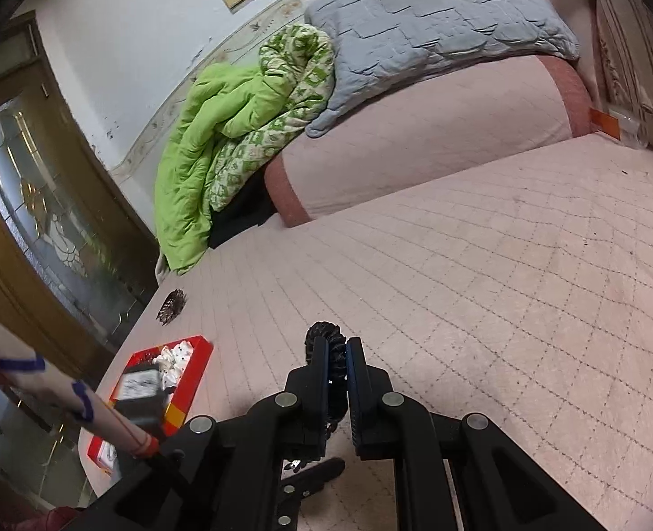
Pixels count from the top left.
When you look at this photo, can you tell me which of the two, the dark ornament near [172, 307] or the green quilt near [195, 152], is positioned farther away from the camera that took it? the green quilt
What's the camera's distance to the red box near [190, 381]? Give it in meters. 0.326 m
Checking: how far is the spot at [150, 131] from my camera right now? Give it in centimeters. 89.5 cm
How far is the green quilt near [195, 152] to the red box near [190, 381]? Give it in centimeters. 62.1 cm
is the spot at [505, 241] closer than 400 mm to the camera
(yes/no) yes
